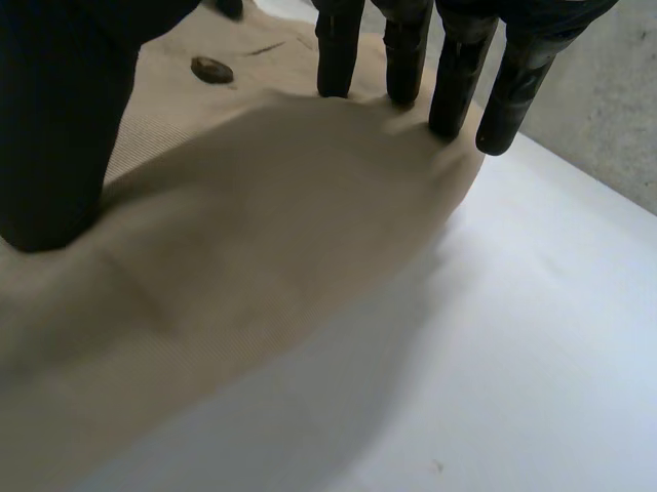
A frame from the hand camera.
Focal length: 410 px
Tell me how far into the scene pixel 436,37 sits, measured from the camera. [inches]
23.6 inches.
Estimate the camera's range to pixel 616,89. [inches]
18.7 inches.
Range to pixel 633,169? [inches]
19.0 inches.
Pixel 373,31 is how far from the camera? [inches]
26.2 inches.
